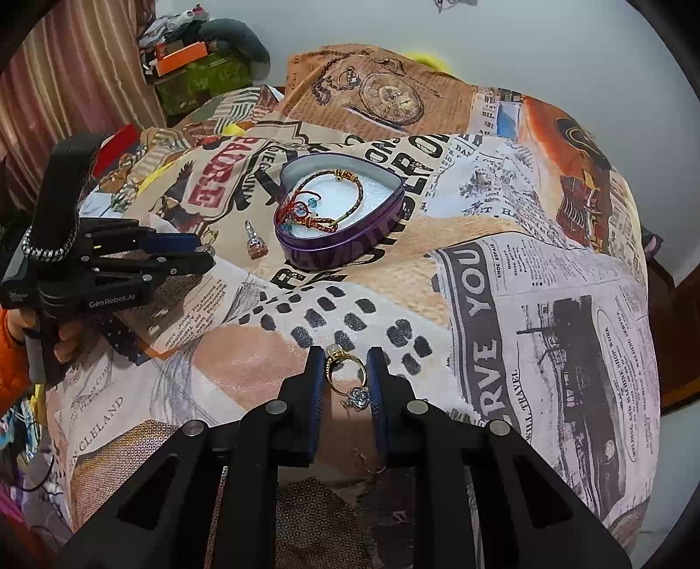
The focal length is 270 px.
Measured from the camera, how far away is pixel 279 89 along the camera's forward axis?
725mm

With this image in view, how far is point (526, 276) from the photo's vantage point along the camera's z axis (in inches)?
5.74

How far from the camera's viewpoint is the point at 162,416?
0.322 ft

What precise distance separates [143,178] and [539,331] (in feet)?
2.912

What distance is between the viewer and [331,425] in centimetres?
10.5

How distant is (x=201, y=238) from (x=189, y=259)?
5.1 centimetres

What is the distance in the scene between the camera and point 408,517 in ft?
0.257

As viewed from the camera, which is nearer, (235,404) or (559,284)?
(235,404)

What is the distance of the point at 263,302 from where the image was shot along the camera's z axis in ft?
0.589

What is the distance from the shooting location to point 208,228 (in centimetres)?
23.6

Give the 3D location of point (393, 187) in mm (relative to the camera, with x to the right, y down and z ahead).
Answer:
(39, -78, 193)

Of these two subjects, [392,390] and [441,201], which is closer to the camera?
[392,390]

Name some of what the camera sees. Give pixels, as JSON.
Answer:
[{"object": "orange sleeve", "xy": [11, 350]}]

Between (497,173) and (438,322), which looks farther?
(497,173)

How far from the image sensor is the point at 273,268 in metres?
0.203

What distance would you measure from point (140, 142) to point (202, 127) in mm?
274

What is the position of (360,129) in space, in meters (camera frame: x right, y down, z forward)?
(0.032, -0.266, 0.393)

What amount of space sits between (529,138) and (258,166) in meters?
0.521
